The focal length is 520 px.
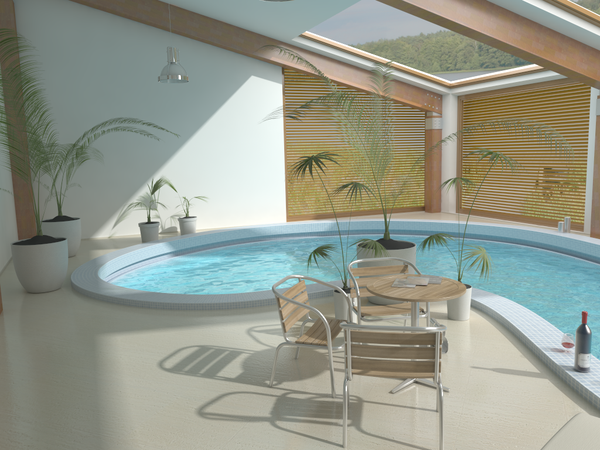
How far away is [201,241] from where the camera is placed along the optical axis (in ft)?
34.6

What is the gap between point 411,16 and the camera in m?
18.2

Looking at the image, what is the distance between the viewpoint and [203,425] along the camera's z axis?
328 cm

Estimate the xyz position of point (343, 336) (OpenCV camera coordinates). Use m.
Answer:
(0.40, 1.03, 4.80)

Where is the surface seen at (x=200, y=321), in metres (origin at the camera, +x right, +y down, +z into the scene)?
(-1.02, 0.99, 5.31)

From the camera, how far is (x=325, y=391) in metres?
3.70

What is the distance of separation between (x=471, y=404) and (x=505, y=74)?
9.57 meters

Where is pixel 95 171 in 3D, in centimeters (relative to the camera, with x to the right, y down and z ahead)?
(-425, -111, 1078)

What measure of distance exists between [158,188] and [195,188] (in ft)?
3.93

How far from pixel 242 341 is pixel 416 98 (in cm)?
1009

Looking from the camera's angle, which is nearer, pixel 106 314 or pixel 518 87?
pixel 106 314

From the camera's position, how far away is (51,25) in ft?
33.4

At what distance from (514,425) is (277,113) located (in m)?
9.91

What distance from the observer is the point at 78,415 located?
3.45 metres

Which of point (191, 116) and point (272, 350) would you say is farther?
point (191, 116)

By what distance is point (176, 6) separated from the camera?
1070 cm

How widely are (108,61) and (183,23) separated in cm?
172

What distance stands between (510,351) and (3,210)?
7.98 metres

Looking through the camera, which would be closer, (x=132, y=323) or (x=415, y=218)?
(x=132, y=323)

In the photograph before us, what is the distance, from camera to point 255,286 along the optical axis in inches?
303

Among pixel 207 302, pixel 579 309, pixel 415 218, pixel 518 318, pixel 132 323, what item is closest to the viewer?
pixel 518 318

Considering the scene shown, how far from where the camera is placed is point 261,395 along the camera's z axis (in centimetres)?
366

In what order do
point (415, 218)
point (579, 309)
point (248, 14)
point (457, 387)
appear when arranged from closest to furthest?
point (457, 387) → point (579, 309) → point (248, 14) → point (415, 218)
